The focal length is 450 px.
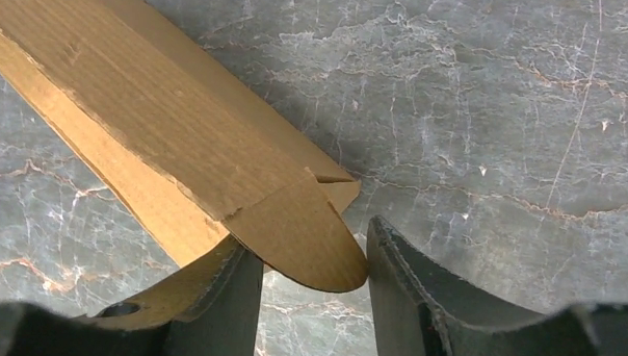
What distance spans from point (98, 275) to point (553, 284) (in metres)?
0.26

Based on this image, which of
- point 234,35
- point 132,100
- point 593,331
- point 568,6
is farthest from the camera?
point 234,35

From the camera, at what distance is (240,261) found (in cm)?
10.7

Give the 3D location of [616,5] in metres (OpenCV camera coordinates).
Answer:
(0.140, -0.080, 0.204)

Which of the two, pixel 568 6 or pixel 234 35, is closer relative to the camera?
pixel 568 6

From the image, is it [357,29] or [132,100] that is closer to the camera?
[132,100]

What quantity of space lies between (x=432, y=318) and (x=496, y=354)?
0.02 m

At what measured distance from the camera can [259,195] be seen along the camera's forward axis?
0.14 meters

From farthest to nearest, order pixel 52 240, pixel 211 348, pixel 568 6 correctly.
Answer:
pixel 52 240 → pixel 568 6 → pixel 211 348

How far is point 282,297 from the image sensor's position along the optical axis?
25.0 centimetres

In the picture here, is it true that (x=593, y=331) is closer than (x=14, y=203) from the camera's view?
Yes

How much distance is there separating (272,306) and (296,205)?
0.13 m

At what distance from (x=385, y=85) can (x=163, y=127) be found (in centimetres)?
12.8

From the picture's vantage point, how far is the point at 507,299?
21.6cm

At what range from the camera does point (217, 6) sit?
0.26 meters

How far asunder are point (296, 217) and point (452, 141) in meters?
0.12

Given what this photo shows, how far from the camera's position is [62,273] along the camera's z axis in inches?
11.61

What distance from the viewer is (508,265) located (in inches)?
8.50

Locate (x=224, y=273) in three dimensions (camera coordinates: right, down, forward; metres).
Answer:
(-0.019, 0.020, 0.095)

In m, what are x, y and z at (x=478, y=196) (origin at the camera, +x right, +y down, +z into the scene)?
(0.081, 0.009, 0.220)

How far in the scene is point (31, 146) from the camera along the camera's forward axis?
304 mm

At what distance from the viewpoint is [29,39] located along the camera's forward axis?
149 millimetres

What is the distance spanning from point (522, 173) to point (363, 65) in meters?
0.10
